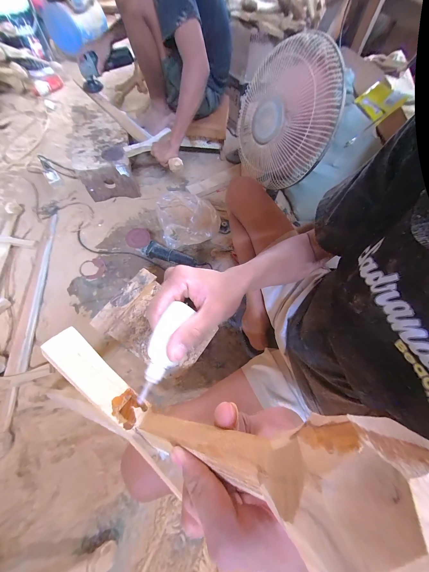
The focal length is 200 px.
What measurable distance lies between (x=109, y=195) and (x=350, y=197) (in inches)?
41.30

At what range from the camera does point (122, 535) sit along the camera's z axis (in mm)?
547

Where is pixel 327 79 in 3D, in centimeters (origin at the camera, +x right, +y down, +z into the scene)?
(26.2, -47.7, 45.2)

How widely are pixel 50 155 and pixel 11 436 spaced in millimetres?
1369

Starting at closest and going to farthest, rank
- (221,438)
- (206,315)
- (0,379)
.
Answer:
1. (221,438)
2. (206,315)
3. (0,379)

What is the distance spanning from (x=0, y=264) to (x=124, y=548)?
106.7 cm

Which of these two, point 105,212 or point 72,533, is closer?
point 72,533

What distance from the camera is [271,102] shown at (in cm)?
53.4

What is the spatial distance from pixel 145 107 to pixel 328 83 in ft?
4.212

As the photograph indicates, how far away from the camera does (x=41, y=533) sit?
54.7cm

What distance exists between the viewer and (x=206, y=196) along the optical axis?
101.0cm

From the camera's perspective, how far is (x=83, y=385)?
168 millimetres

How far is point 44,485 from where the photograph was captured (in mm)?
577

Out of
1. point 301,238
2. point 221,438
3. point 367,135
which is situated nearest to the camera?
point 221,438

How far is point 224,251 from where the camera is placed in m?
0.903

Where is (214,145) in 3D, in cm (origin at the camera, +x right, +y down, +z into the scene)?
(-0.1, -75.8, 105.4)

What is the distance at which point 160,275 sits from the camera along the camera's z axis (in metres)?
0.865

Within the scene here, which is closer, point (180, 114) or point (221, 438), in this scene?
point (221, 438)

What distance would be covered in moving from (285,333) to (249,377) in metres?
0.132

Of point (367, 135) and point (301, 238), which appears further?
point (367, 135)

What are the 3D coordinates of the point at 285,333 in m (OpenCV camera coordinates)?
(0.168, 0.112, 0.458)

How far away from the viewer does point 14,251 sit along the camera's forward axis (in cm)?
84.7

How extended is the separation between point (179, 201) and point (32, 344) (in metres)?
0.827
